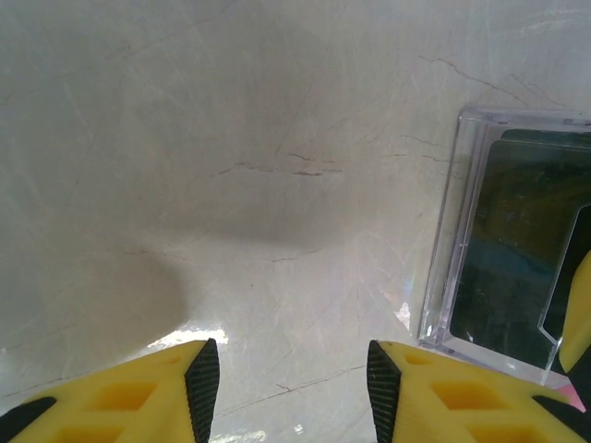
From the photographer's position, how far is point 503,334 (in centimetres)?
15.0

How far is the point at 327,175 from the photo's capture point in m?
0.111

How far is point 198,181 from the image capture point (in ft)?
0.298

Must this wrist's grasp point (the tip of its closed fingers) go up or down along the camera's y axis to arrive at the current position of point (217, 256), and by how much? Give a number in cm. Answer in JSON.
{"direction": "up", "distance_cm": 2.6}

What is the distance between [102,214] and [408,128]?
9.8 cm

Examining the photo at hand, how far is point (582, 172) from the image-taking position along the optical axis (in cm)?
12.4

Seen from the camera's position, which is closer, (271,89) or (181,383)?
(181,383)

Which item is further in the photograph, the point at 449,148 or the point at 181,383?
the point at 449,148

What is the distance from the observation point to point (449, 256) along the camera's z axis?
161 millimetres

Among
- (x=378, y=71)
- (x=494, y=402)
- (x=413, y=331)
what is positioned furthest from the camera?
(x=413, y=331)

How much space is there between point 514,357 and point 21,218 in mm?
175

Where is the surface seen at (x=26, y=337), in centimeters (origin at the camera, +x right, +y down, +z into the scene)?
(-6.0, 2.6, 8.1)

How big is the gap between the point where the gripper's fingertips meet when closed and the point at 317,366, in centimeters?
4.9

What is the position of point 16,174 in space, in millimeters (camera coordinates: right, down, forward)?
(-54, -9, 71)

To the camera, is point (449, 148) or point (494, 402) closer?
point (494, 402)

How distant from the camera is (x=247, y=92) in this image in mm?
90

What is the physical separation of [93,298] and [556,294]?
0.152m

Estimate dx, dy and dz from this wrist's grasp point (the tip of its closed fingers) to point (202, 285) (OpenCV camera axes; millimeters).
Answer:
(-25, -18, 8)

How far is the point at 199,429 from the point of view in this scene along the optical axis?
0.253 feet

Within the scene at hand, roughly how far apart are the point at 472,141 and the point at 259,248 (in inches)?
3.88

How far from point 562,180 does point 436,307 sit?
74 millimetres

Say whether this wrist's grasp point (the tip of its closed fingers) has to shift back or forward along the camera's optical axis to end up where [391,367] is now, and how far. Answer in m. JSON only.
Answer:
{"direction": "back", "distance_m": 0.019}

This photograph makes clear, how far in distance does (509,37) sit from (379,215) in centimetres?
8.6

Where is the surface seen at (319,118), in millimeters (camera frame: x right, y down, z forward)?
(8, -30, 104)

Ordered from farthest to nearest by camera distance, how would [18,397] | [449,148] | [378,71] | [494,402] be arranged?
1. [449,148]
2. [378,71]
3. [18,397]
4. [494,402]

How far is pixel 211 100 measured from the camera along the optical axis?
0.086 metres

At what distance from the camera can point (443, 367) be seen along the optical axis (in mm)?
73
